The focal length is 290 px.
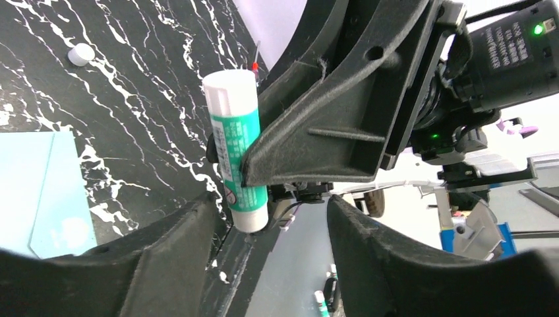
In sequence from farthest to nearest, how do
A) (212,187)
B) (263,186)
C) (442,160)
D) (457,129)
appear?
(212,187) → (442,160) → (457,129) → (263,186)

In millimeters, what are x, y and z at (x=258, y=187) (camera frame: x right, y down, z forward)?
(-7, 11, 123)

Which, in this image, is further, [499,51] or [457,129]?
[457,129]

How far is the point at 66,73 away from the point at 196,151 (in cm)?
20.5

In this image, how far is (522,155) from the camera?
38.4cm

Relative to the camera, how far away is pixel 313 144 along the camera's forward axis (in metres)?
0.131

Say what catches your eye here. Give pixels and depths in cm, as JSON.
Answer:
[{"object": "glue stick", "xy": [236, 146], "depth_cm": 11.1}]

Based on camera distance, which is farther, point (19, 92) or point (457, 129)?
point (19, 92)

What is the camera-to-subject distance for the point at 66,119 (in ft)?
1.038

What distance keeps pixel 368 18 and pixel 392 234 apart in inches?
4.69

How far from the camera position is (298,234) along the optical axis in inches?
28.16

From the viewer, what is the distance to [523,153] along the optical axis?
38.7 centimetres

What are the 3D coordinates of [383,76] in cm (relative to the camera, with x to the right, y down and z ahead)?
(5.5, -4.2, 14.1)

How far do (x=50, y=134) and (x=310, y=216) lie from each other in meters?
0.619

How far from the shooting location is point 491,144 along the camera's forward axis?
0.338 m

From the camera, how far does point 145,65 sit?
41.8cm

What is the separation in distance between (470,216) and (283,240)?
699 mm

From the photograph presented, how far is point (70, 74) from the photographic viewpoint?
0.328m
